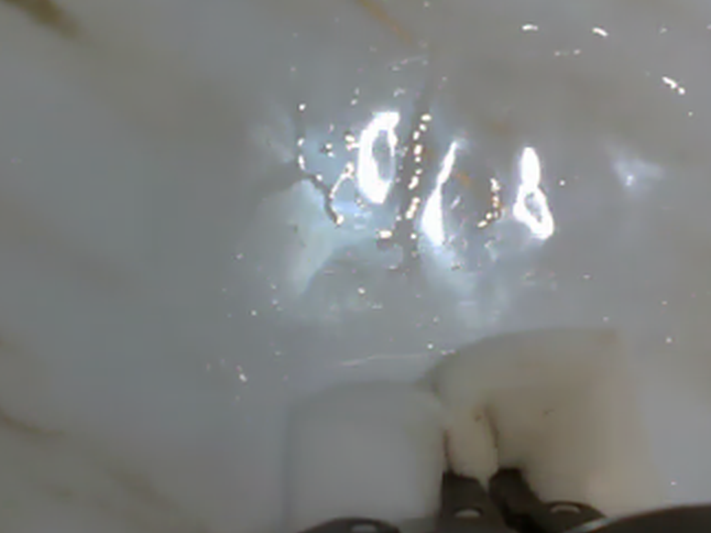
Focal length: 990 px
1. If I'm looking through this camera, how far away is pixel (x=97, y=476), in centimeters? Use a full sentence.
In this image, the depth of pixel (x=97, y=476) is roughly 22.1 cm.
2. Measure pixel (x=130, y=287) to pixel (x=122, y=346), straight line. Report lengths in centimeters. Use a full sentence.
The 3D distance between pixel (x=130, y=287) and pixel (x=122, y=346) comes to 1.4 cm.
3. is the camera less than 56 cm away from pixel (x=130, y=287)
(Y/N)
Y.
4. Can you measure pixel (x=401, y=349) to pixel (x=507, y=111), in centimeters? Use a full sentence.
A straight line from pixel (x=401, y=349) to pixel (x=507, y=111) would be 6.0 cm long.
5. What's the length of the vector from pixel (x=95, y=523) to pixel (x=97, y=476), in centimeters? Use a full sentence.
The distance separating pixel (x=95, y=523) and pixel (x=97, y=476) is roughly 1.0 cm.
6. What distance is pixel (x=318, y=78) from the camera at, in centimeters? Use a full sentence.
Relative to the camera, pixel (x=318, y=78) sits at a depth of 23.1 cm.
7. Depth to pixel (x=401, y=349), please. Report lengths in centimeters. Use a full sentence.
The range from the camera to pixel (x=401, y=349) is 22.3 cm.
